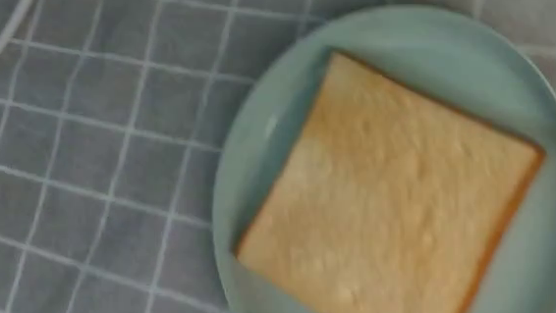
The surface at (508, 86) and the surface at (189, 96) sit about 19.0 centimetres from each other.
distance from the surface at (69, 230) to the surface at (353, 156) is roughly 20.7 centimetres
Of the pair the surface at (508, 86) and the surface at (69, 230), the one farther out is the surface at (69, 230).
In this photo, of the surface at (369, 222) and the surface at (263, 154), the one closer to the camera is the surface at (369, 222).
Measured from the camera, the closer of the surface at (189, 96) and the surface at (353, 156) is the surface at (353, 156).
The image puts the surface at (416, 75) at a depth of 44.6 centimetres.
The Euclidean distance from the surface at (369, 222) to the surface at (263, 154) measures 9.3 centimetres.
